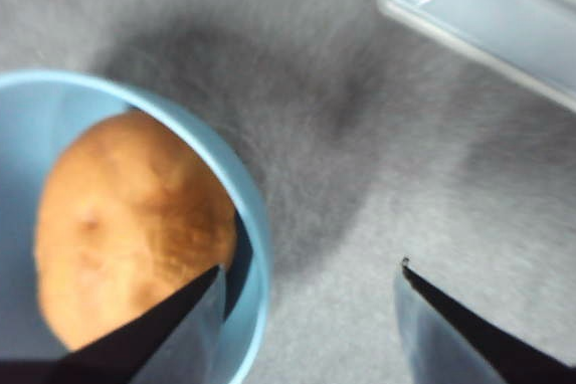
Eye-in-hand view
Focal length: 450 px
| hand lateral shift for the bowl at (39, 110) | 88 mm left |
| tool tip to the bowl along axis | 30 mm |
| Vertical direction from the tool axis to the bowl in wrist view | up |
